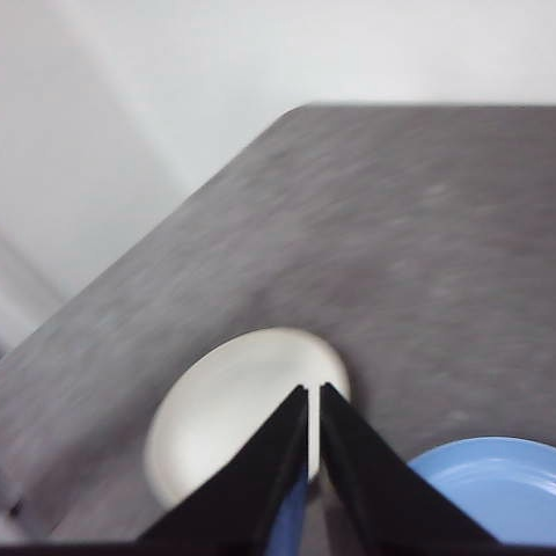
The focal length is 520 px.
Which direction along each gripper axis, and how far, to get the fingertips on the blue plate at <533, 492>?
155mm right, 204mm down, 185mm forward
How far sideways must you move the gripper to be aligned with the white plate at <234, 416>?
77mm left
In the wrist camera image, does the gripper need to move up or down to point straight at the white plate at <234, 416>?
Down
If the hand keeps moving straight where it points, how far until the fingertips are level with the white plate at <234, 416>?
328mm
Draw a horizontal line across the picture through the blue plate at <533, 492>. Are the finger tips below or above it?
Above
